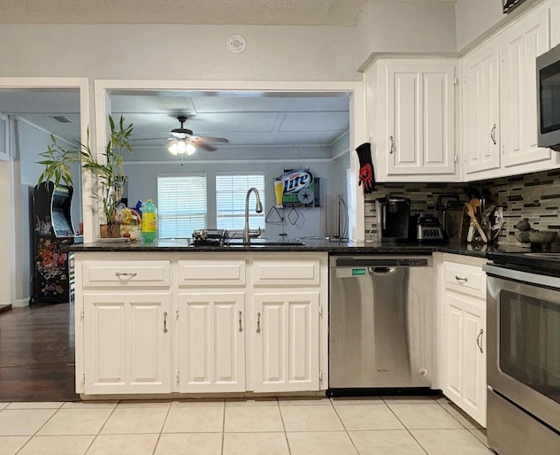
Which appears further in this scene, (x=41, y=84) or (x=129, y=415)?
(x=41, y=84)

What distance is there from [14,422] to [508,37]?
3.28 metres

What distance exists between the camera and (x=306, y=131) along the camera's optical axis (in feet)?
21.7

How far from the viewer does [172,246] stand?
7.87 feet

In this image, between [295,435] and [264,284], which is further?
[264,284]

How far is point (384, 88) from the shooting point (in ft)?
8.79

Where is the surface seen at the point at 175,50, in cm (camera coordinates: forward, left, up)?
(286, 71, 121)

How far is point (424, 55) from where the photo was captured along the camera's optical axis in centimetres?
266

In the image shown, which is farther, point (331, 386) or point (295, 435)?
point (331, 386)

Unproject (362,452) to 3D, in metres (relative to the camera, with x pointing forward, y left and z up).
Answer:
(1.88, -0.37, -1.01)

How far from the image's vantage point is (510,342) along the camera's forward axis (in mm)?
1730

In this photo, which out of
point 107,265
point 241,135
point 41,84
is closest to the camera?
point 107,265

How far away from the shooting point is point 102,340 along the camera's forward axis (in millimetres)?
2358

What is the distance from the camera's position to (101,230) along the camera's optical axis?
2.84 metres

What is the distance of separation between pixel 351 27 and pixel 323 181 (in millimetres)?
4814

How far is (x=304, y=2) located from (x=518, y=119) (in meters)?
1.43

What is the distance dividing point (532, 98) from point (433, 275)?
3.42 feet

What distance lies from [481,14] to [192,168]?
6052mm

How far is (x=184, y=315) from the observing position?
2367 mm

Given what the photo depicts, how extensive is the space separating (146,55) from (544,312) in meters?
2.73

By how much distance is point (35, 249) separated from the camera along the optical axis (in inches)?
224

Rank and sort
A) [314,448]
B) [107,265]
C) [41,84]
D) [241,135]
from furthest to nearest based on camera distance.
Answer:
[241,135] → [41,84] → [107,265] → [314,448]

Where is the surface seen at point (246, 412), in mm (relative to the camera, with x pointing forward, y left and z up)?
(2277, 182, -1000)
